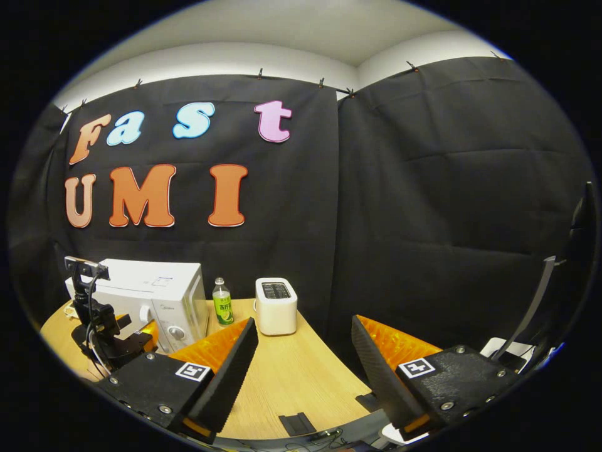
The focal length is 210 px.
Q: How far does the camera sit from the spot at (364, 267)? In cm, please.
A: around 92.2 centimeters
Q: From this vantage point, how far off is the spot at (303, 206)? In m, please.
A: around 1.010 meters
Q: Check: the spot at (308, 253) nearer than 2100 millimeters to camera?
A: yes
